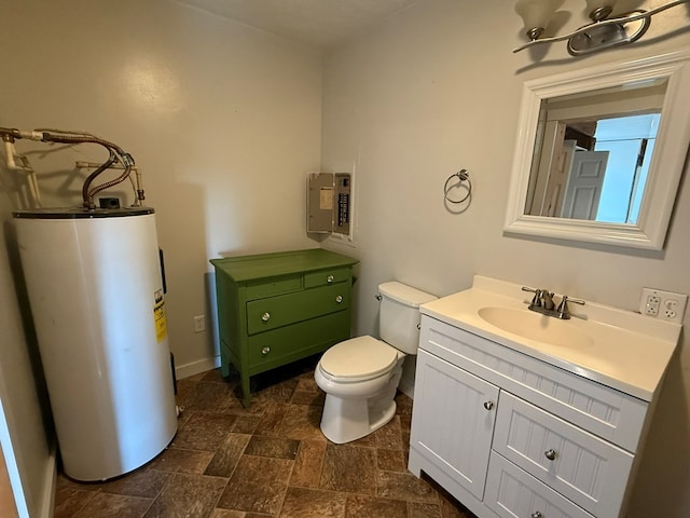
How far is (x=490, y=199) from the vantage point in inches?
62.7

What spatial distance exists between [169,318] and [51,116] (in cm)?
127

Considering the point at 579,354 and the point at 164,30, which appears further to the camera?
the point at 164,30

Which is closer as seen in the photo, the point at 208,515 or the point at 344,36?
the point at 208,515

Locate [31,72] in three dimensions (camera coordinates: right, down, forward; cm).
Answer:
(-150, -89, 153)

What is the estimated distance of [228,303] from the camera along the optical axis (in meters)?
2.01

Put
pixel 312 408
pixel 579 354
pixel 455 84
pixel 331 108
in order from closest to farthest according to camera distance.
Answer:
pixel 579 354 → pixel 455 84 → pixel 312 408 → pixel 331 108

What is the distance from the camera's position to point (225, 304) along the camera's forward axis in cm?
205

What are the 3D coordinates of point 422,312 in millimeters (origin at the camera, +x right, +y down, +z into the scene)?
(344, 238, 1425)

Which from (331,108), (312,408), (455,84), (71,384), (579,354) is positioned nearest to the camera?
(579,354)

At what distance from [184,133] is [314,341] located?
1.57m

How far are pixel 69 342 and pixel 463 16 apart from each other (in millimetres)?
2326

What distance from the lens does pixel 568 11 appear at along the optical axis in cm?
125

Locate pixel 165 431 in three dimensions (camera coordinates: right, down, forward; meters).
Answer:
(-0.92, 0.88, 1.63)

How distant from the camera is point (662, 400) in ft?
3.90

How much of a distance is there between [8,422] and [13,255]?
29.3 inches

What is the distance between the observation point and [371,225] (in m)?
2.28

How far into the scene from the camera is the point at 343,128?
238cm

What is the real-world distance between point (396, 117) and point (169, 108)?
1.37m

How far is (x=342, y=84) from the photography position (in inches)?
91.9

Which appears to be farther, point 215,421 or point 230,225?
point 230,225

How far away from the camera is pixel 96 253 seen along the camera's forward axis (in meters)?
1.26

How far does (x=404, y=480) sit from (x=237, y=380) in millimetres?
1286
